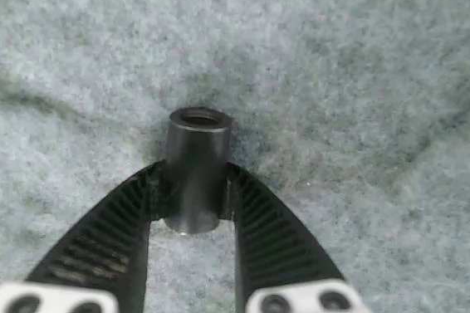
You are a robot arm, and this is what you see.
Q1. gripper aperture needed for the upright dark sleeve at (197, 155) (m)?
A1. approx. 0.017 meters

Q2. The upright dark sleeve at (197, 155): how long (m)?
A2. approx. 0.039 meters

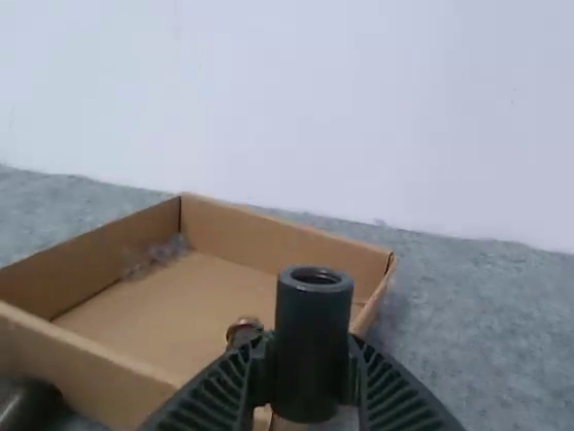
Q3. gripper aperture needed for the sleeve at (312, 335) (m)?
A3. approx. 0.019 meters

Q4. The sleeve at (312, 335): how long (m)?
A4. approx. 0.040 meters

